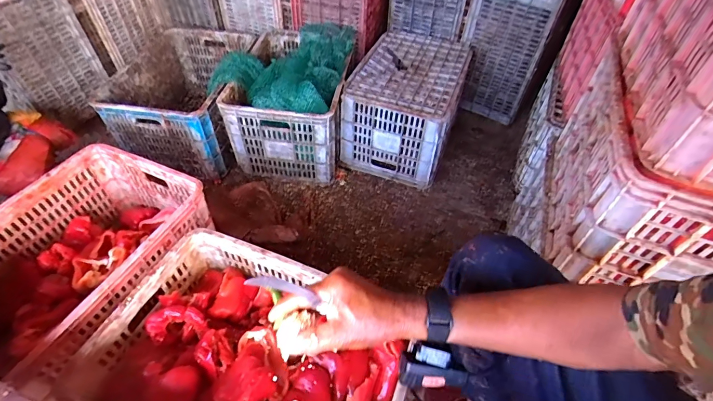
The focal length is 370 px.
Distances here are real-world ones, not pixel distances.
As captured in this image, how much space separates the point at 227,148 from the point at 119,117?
1.062ft

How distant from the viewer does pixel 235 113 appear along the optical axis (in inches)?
42.32

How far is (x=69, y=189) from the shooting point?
0.906 meters

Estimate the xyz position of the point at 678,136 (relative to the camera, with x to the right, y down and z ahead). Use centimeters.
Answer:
(40.7, -8.1, 46.2)

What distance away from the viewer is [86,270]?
784 mm

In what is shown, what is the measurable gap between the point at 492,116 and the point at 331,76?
2.355ft

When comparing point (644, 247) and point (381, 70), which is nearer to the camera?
point (644, 247)

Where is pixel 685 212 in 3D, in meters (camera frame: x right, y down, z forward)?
(0.457, 0.017, 0.509)

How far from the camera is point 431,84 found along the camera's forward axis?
1.209m

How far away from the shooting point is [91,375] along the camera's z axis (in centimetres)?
61.2

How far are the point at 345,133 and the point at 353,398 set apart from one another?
0.826m

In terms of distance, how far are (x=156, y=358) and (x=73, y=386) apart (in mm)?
121

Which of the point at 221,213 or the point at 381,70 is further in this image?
the point at 381,70

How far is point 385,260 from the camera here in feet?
3.434

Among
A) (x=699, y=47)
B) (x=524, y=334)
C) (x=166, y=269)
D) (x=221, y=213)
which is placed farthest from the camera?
(x=221, y=213)

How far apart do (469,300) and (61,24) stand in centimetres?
160.5

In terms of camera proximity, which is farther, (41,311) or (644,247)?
(41,311)

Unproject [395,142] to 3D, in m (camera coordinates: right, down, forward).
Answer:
(0.126, -0.187, 1.171)

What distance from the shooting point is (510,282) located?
0.464 meters

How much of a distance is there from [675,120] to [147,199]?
1.159m

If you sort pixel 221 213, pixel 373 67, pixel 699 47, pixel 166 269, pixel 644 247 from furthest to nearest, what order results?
pixel 373 67
pixel 221 213
pixel 166 269
pixel 644 247
pixel 699 47

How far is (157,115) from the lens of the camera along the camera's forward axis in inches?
41.94

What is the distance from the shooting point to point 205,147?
1.144m
